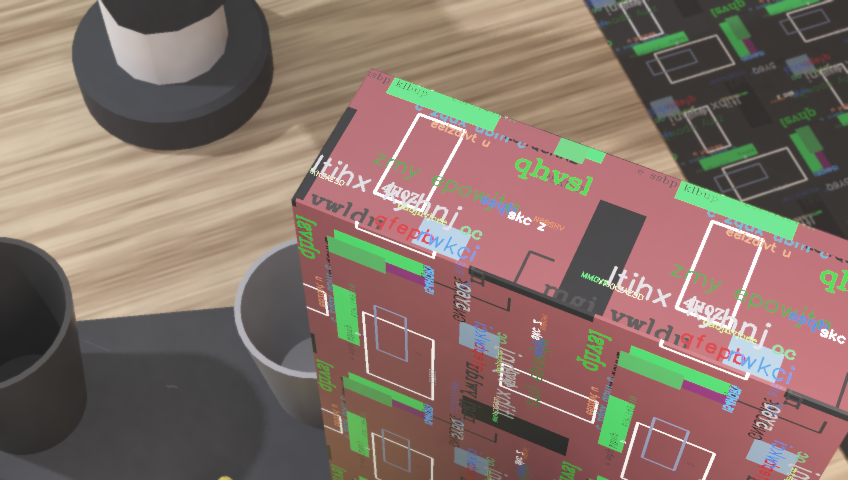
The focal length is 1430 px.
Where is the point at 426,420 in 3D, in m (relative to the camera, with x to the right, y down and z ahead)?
(0.001, 0.069, 0.547)

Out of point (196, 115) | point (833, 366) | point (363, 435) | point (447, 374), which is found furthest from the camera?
point (196, 115)

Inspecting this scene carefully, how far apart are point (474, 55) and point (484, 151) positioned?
422mm

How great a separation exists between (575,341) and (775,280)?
2.51 inches

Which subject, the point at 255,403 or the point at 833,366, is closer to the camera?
the point at 833,366

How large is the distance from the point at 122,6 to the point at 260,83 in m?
0.128

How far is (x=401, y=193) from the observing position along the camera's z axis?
453 mm

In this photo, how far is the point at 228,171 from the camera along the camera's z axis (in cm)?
83.1

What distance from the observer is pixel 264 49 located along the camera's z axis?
83.6 centimetres

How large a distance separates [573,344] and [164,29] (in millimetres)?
385

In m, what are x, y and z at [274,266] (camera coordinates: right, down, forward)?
(-0.074, 0.013, 0.711)

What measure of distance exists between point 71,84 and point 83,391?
21.9 centimetres

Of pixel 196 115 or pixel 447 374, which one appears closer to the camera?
pixel 447 374

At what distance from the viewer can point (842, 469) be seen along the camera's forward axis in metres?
0.732

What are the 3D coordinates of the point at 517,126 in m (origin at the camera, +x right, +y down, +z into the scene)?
(0.030, -0.037, 0.467)

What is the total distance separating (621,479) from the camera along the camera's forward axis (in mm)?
514

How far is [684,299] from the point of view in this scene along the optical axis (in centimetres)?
43.3

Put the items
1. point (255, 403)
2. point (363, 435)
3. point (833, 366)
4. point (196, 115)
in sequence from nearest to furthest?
point (833, 366), point (363, 435), point (255, 403), point (196, 115)

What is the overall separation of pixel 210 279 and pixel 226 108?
0.331ft

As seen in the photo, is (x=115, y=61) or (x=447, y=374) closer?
(x=447, y=374)

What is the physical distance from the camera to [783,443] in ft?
1.452

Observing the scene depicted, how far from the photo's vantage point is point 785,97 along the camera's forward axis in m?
1.644

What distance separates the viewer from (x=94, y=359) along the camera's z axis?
763mm
